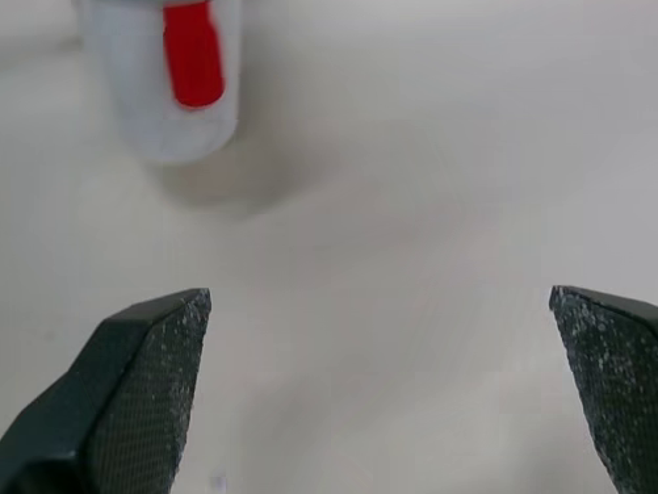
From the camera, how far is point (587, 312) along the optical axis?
88 millimetres

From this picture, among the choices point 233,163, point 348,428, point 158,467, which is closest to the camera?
point 158,467

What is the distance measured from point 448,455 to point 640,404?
1.91 inches

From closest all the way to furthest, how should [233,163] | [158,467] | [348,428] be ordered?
[158,467], [348,428], [233,163]

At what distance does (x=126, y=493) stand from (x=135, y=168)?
0.13 metres

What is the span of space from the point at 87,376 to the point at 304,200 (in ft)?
0.35

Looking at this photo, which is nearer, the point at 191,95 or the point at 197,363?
the point at 197,363

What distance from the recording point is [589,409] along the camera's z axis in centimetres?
8.9

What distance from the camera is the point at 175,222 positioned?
0.16 metres

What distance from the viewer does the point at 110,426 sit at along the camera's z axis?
61mm

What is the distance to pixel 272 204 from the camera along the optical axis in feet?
0.53

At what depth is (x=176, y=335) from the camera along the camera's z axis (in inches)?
3.33

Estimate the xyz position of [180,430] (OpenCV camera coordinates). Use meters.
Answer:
(-0.025, 0.030, 0.084)

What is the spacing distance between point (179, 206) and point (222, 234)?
0.062ft

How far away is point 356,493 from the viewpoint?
0.359 feet

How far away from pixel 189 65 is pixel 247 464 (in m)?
0.10

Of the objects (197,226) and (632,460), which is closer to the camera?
(632,460)

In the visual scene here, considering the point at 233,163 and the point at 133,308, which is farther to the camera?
the point at 233,163

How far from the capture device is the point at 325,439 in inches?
4.55

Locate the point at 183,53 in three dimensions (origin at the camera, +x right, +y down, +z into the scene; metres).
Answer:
(-0.039, -0.051, 0.138)

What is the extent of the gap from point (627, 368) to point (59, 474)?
0.08 m

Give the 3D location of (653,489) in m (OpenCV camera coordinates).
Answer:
(0.046, 0.034, 0.070)

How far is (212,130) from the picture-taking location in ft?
0.55
